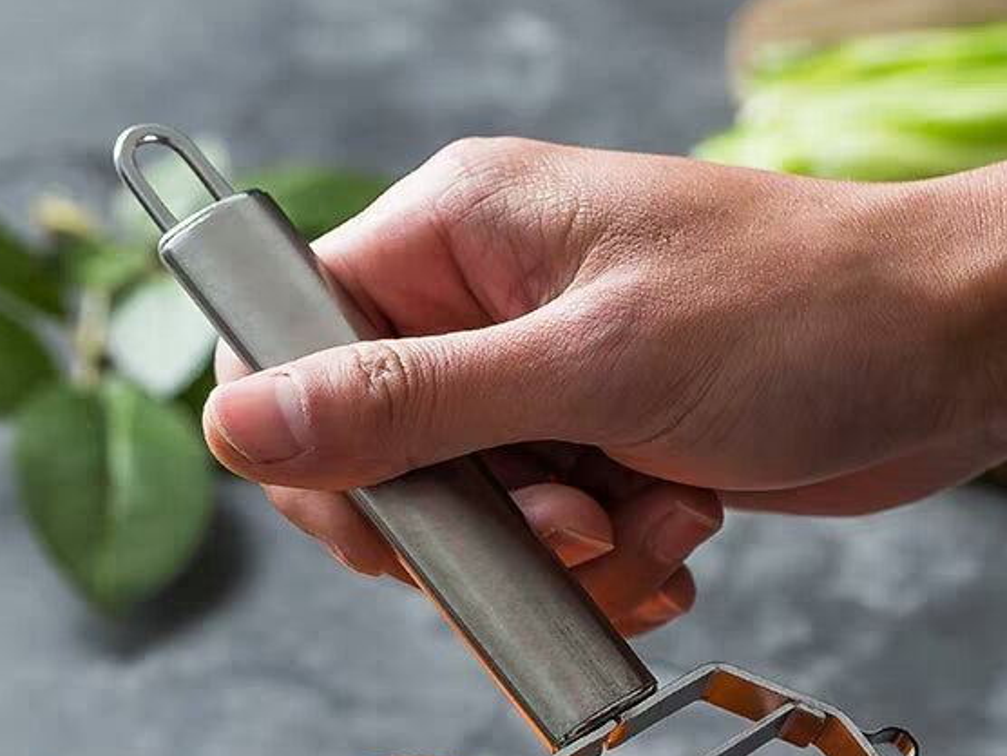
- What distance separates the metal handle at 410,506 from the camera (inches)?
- I'd say 20.3 inches.
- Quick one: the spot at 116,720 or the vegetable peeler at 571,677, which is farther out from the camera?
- the spot at 116,720
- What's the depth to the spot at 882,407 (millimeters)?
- I'd estimate 564 millimeters.
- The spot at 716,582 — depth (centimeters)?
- The spot at 716,582 sits about 71.8 centimeters away.
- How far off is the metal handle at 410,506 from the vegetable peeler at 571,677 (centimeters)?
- Around 4.4 centimeters.
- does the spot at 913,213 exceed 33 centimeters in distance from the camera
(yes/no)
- Yes
